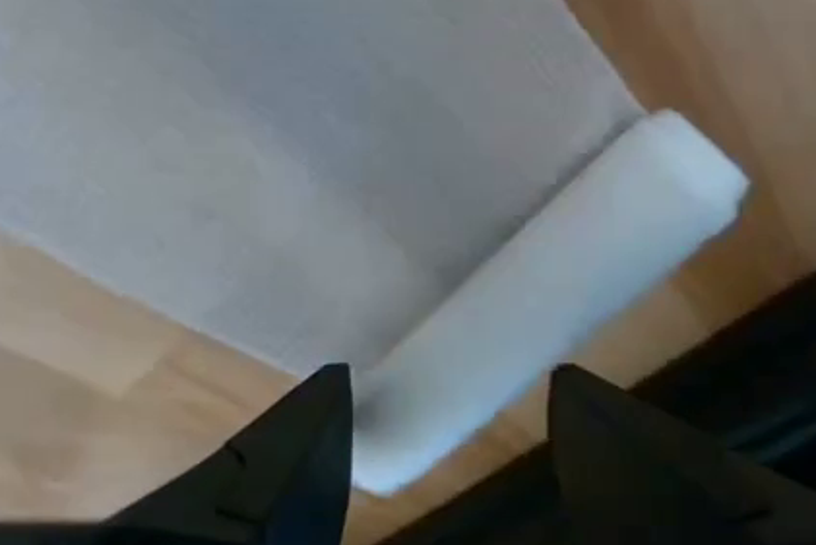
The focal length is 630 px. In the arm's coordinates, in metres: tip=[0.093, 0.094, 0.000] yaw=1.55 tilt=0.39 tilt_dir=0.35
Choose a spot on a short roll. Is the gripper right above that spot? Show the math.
Short roll: at (559, 295)
Spot straight below the gripper: (460, 387)
Gap right in the picture ≈ 0.016 m
Gap up in the picture ≈ 0.017 m
Picture right, in the arm's axes = (cos(yaw), sin(yaw)) = (cos(1.55), sin(1.55)) = (0.021, 1.000)
Picture up, in the arm's axes = (-sin(yaw), cos(yaw)) = (-1.000, 0.021)
Move = gap right * picture right + gap up * picture up = 0.016 * (0.021, 1.000) + 0.017 * (-1.000, 0.021) = (-0.017, 0.016) m
Target = tip + move = (0.093, 0.094) + (-0.017, 0.016) = (0.076, 0.110) m
Length of the move = sqrt((-0.017)^2 + 0.016^2) = 0.023 m
Lined up (within 0.02 m)? 0.023 >= 0.02, so no
